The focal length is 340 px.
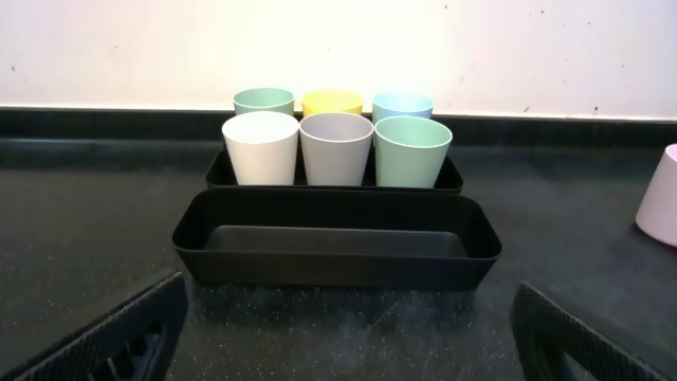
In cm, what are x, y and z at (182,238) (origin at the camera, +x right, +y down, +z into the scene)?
(-12.2, 3.9, 28.1)

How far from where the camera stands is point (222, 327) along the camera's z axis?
0.817ft

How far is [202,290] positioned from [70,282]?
112 millimetres

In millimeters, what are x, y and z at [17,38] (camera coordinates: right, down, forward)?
(-402, -196, 436)

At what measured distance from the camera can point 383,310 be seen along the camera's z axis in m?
0.265

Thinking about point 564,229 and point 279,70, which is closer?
point 564,229

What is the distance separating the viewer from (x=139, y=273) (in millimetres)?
291

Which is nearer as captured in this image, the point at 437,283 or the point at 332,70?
the point at 437,283

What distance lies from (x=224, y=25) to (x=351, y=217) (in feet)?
0.967

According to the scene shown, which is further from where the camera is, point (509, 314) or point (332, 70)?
point (332, 70)

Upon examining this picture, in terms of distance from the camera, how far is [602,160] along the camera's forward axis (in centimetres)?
48.5

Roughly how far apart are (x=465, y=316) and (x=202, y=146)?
0.400 metres

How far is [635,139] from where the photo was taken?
1.607 ft

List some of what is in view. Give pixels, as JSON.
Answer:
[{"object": "empty black tray", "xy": [336, 249]}]

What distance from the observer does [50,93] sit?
472mm

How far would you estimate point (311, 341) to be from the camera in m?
0.241

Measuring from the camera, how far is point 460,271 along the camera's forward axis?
269 millimetres

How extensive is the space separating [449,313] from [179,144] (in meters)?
0.417
